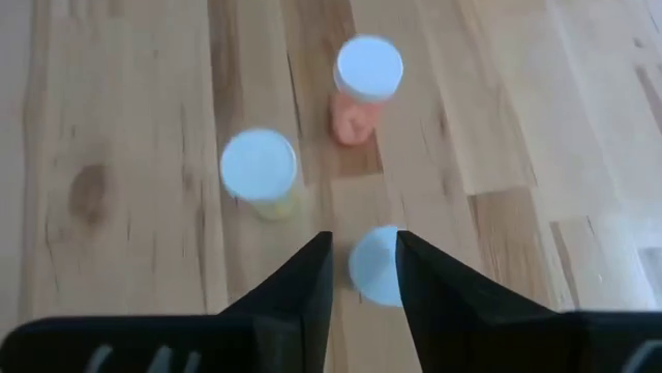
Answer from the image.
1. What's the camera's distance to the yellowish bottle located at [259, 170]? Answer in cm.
The depth is 11.4 centimeters.
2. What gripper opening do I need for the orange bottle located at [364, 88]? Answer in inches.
About 0.9 inches.
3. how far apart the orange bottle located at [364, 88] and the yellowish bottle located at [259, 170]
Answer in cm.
It comes to 5.0 centimeters.
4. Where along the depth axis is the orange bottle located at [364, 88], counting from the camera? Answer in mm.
The camera is 126 millimeters from the orange bottle located at [364, 88].
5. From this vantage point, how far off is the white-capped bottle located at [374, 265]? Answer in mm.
109 millimeters, roughly.
